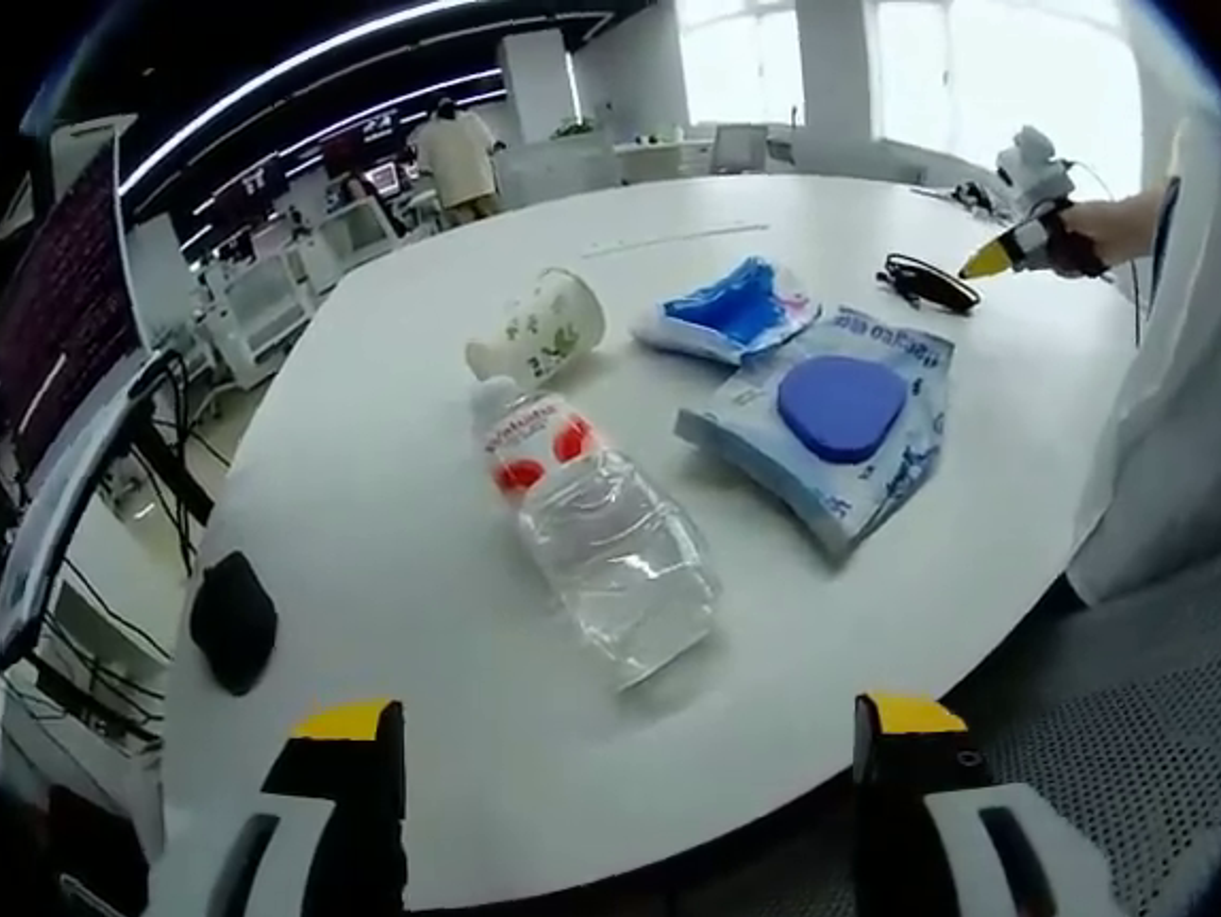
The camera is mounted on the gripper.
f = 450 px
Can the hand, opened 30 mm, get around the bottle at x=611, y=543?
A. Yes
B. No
B
